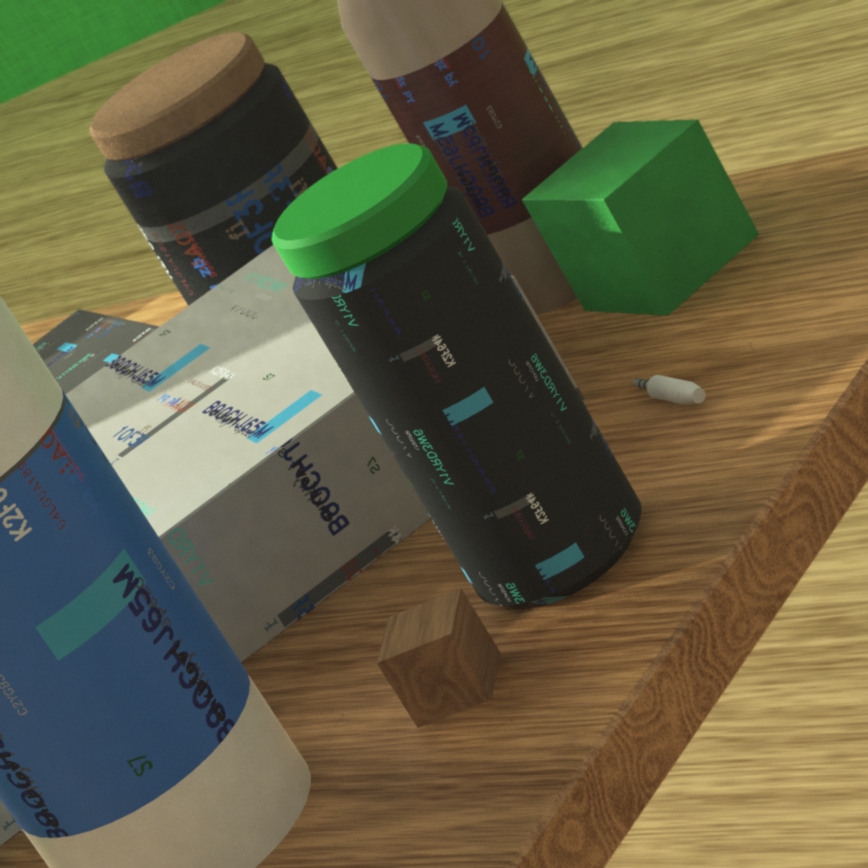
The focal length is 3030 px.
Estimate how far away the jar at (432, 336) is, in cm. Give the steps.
Actual span ≈ 16.0 cm
Edges: (336, 169), (578, 590)
Apparent span = sqrt((578 - 336)^2 + (590 - 169)^2) = 486 px
Depth = focal length * actual span / apparent span = 3030 * 16.0 / 486 = 99.8 cm
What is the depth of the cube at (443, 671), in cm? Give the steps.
Actual span ≈ 3.8 cm
Edges: (417, 605), (460, 711)
Apparent span = sqrt((460 - 417)^2 + (711 - 605)^2) = 114 px
Depth = focal length * actual span / apparent span = 3030 * 3.8 / 114 = 101.0 cm
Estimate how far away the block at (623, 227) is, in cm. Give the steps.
Actual span ≈ 7.5 cm
Edges: (559, 264), (725, 171)
Apparent span = sqrt((725 - 559)^2 + (264 - 171)^2) = 190 px
Depth = focal length * actual span / apparent span = 3030 * 7.5 / 190 = 119.6 cm
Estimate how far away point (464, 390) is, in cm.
96.8
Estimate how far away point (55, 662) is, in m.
0.92
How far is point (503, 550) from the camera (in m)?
0.99
